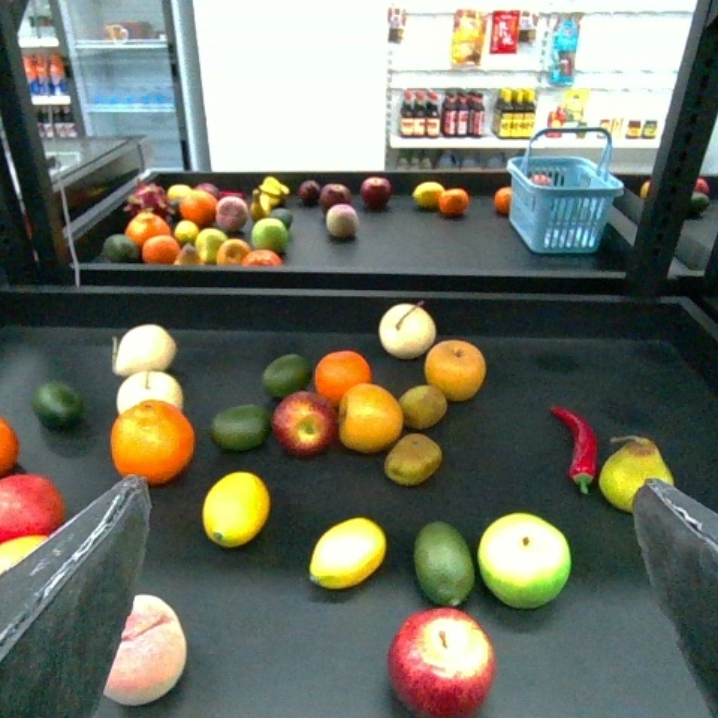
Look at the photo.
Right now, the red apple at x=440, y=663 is 416 millimeters from the gripper tips.
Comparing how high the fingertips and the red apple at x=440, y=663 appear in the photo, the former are higher.
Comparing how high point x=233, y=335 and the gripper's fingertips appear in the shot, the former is higher.
